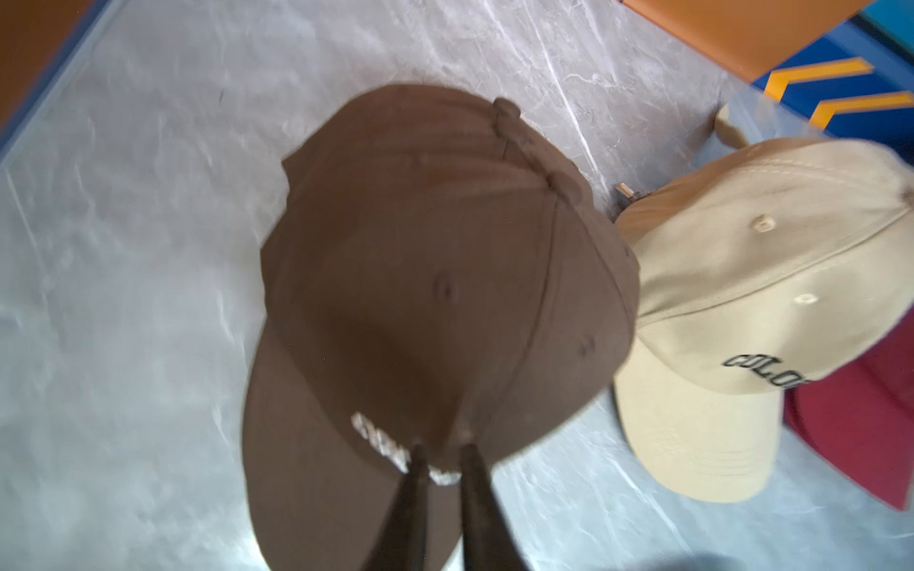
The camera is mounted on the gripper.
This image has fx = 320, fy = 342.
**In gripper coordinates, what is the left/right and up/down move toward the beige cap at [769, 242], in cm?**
18.4 centimetres to the right and 2.3 centimetres up

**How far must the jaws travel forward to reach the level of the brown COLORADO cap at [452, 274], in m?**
About 0.034 metres

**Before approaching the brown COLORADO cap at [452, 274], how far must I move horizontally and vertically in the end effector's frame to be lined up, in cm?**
0.2 centimetres to the right and 4.1 centimetres up

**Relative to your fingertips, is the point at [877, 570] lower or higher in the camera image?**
Lower

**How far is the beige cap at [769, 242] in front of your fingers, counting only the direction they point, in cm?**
About 10.9 centimetres

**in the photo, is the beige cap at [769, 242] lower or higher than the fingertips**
Higher

